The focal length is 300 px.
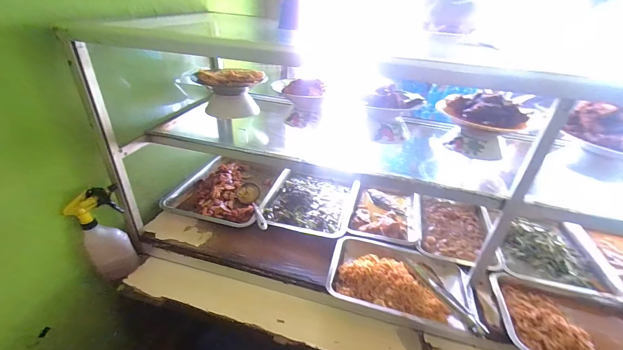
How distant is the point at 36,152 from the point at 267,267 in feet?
1.795

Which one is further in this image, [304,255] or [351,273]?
[304,255]

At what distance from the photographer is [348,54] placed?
120.1 cm

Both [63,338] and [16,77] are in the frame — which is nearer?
[16,77]

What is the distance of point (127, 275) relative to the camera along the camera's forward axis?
28.54 inches

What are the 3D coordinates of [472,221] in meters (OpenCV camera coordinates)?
(0.483, 0.140, 0.885)

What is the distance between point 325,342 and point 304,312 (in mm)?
80

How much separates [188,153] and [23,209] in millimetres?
451

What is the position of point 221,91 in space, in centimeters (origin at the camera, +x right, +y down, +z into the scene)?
(-25.1, -23.2, 82.5)

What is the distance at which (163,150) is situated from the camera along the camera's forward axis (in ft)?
2.976

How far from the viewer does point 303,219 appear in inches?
32.83

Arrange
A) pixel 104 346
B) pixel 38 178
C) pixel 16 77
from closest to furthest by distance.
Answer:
pixel 16 77
pixel 38 178
pixel 104 346

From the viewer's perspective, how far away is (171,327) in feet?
2.225

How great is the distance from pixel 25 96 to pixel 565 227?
4.528 feet

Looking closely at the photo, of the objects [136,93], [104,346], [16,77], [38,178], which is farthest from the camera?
[136,93]

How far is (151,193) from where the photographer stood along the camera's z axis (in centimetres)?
90.4

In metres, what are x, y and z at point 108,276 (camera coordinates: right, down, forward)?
(-0.481, 0.242, 0.701)

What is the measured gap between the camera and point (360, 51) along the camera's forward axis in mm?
1160

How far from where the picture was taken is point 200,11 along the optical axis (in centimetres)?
86.6

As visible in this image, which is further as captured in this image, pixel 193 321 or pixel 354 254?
pixel 354 254

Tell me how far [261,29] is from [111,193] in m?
0.727

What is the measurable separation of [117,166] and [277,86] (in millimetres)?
444

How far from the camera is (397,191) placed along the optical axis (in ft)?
3.340
